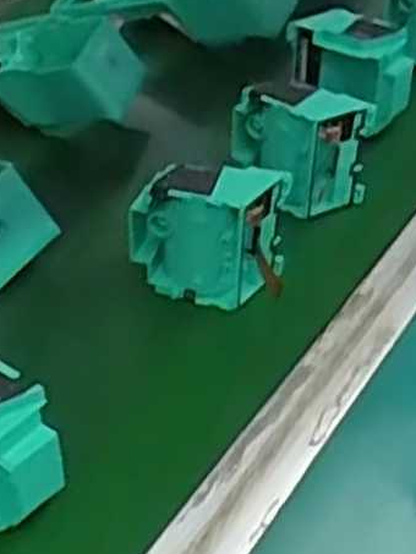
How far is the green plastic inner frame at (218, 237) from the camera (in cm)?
53.6
